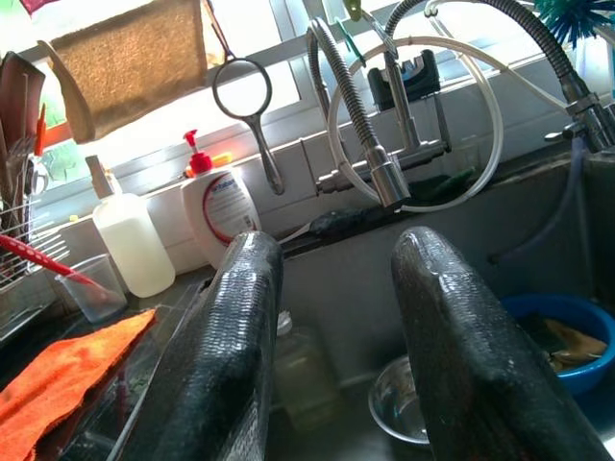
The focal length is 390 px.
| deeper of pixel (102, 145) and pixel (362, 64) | Pixel (102, 145). |
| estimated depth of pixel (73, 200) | 622 mm. |
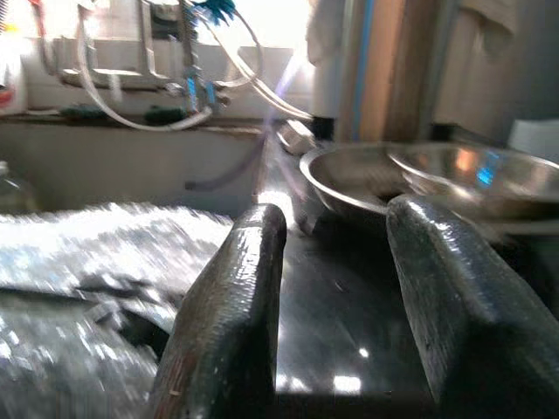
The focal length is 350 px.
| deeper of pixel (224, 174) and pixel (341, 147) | Pixel (224, 174). |
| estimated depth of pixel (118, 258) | 169 mm. |
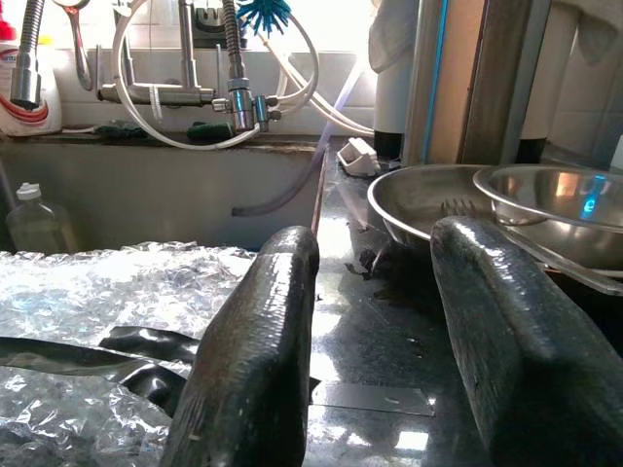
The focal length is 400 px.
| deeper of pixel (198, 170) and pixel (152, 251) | Pixel (198, 170). |
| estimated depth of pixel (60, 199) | 612 mm. |
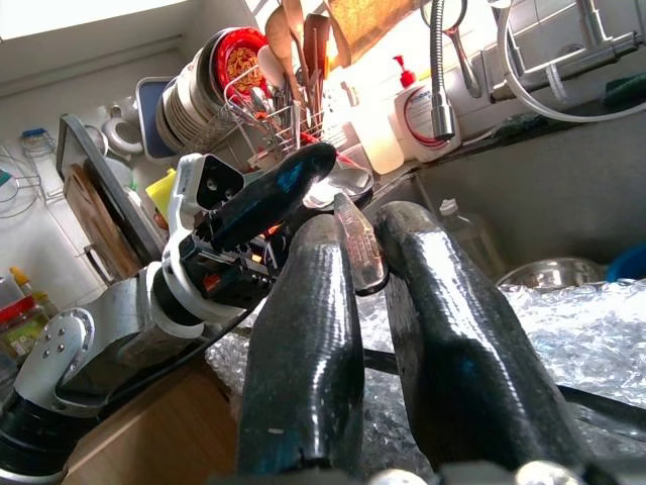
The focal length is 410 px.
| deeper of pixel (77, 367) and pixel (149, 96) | Pixel (149, 96). |
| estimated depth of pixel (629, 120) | 461 mm. |
